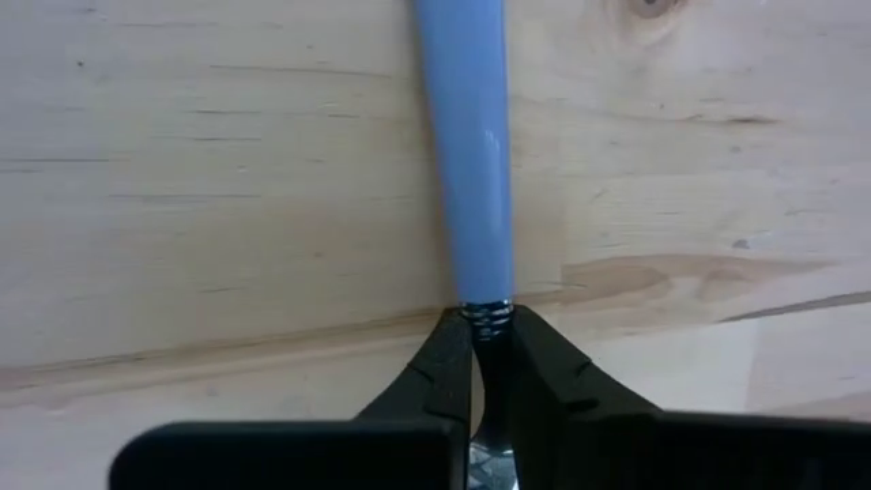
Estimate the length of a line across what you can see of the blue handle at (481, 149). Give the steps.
True span ≈ 1.4 cm
Edges: (438, 152), (509, 148)
Span in the image = sqrt((509 - 438)^2 + (152 - 148)^2) = 71 px
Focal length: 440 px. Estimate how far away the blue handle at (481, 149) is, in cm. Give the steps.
Distance from the camera = focal length * true span / span in the image = 440 * 1.4 / 71 = 8.7 cm
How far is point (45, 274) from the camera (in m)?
0.08
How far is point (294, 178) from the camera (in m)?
0.09
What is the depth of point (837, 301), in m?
0.13
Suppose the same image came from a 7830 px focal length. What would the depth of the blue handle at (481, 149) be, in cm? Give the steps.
Distance from the camera = focal length * true span / span in the image = 7830 * 1.4 / 71 = 154.4 cm
